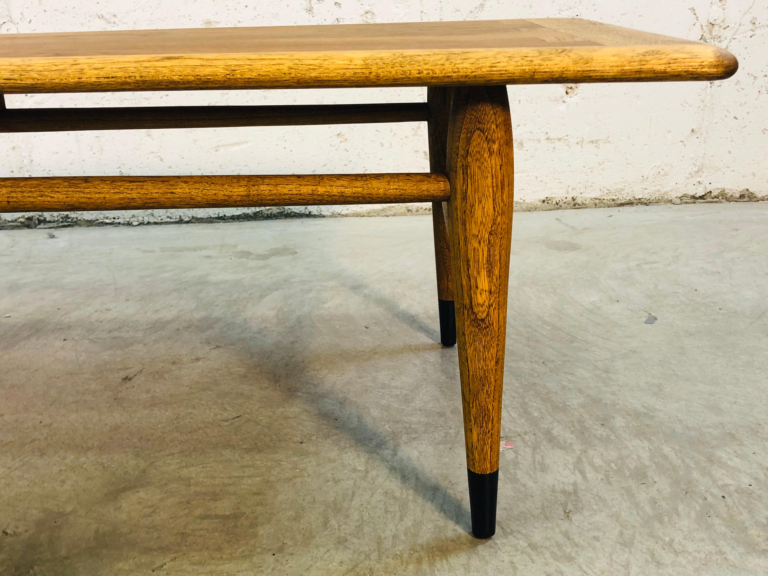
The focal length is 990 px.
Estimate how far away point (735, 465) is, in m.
0.901
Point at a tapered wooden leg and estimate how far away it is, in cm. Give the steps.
Location: (481, 276)
Endpoints: (481, 86), (484, 538)
Span in pixels = √((484 − 481)² + (538 − 86)²) = 452 px
Physical span ≈ 34.9 cm
Distance from the camera = focal length × physical span / span in pixels = 990 × 34.9 / 452 = 76.4 cm
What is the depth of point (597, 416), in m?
0.990
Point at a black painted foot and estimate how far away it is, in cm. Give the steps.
Location: (483, 503)
Endpoints: (482, 474), (484, 539)
Span in pixels = √((484 − 482)² + (539 − 474)²) = 65 px
Physical span ≈ 5.4 cm
Distance from the camera = focal length × physical span / span in pixels = 990 × 5.4 / 65 = 82.2 cm
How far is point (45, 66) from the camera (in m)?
0.651
